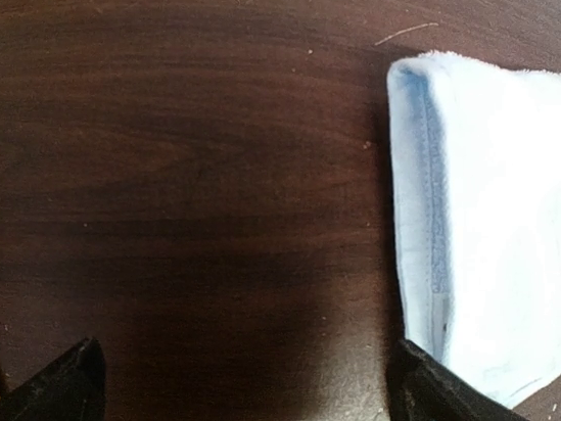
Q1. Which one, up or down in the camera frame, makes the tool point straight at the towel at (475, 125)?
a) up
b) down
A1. a)

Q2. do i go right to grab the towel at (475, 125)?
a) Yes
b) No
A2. a)

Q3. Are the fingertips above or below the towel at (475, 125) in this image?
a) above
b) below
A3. b)

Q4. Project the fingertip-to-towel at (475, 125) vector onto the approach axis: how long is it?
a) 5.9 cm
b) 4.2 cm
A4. a)

